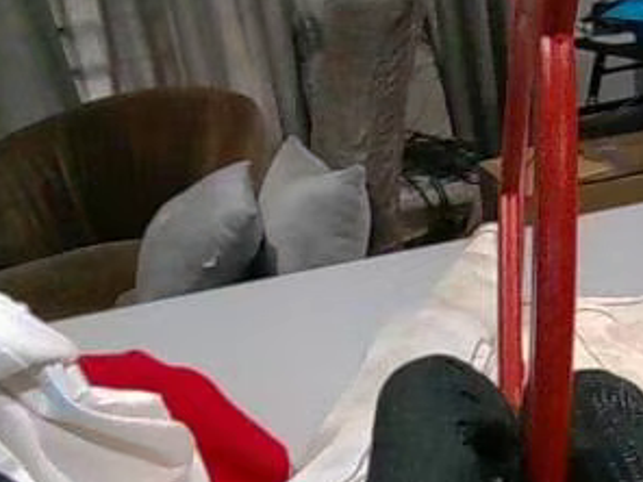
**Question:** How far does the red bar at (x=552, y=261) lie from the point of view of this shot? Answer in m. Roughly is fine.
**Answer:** 0.06 m

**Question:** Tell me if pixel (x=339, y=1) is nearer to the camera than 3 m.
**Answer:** yes

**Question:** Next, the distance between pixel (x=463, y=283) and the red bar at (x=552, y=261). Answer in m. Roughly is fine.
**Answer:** 0.42 m

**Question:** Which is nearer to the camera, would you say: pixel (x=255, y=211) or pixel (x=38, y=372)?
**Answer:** pixel (x=38, y=372)

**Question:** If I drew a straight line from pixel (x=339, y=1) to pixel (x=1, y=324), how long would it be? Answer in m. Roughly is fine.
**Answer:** 1.26 m

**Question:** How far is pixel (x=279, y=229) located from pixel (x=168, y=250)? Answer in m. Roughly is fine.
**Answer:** 0.16 m

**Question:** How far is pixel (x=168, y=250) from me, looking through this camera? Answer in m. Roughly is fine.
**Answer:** 1.33 m

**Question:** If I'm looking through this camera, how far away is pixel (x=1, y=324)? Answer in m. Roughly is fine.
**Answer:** 0.27 m

